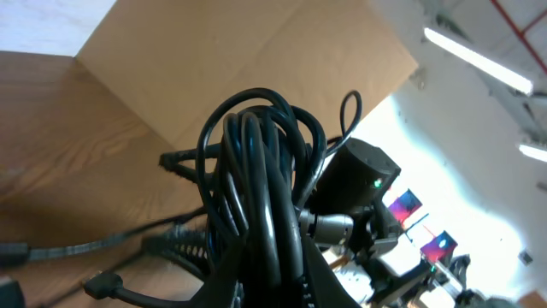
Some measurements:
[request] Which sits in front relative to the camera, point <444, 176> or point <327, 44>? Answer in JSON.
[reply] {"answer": "point <327, 44>"}
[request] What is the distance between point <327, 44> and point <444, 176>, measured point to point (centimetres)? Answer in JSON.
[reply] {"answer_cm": 358.3}
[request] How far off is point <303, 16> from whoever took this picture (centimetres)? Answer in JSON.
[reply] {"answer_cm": 85.3}
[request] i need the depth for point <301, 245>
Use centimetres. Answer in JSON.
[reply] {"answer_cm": 8.5}
